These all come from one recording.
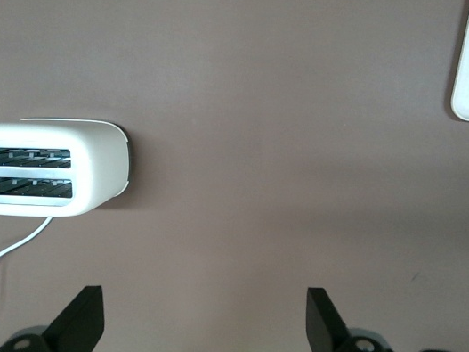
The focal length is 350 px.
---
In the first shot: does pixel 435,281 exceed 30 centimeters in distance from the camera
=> yes
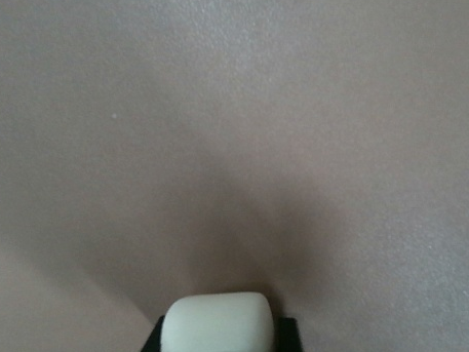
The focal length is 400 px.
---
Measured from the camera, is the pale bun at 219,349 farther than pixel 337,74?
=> no
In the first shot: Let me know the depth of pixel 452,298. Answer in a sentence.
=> Judging by eye, pixel 452,298 is 65.1 centimeters from the camera.
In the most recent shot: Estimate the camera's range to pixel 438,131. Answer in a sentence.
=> Relative to the camera, pixel 438,131 sits at a depth of 13.9 centimeters.
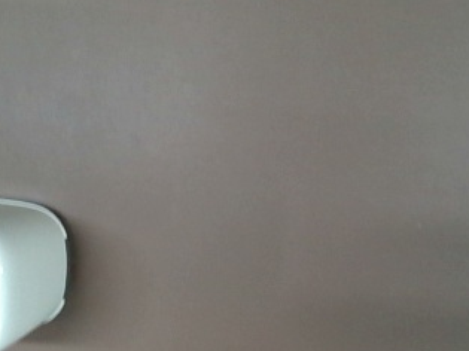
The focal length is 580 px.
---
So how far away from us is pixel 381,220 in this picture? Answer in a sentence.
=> The range from the camera to pixel 381,220 is 61.6 centimeters.
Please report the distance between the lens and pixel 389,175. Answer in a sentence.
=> From where the picture was taken, pixel 389,175 is about 61.4 centimeters away.
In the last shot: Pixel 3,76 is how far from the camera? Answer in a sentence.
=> Seen from the camera, pixel 3,76 lies at a depth of 63.3 centimeters.
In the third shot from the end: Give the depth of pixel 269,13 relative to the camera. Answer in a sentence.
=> Measured from the camera, pixel 269,13 is 57.2 centimeters away.
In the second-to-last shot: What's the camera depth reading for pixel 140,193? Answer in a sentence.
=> The depth of pixel 140,193 is 15.7 centimeters.
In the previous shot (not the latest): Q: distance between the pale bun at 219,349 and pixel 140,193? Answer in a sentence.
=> A straight line from the pale bun at 219,349 to pixel 140,193 would be 6.8 centimeters long.
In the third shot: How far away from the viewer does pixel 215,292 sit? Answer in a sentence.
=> Pixel 215,292 lies at roughly 62.7 centimeters from the camera.
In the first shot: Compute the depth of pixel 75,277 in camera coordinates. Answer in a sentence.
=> Pixel 75,277 appears at a camera distance of 66.1 centimeters.
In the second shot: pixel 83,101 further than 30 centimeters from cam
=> no
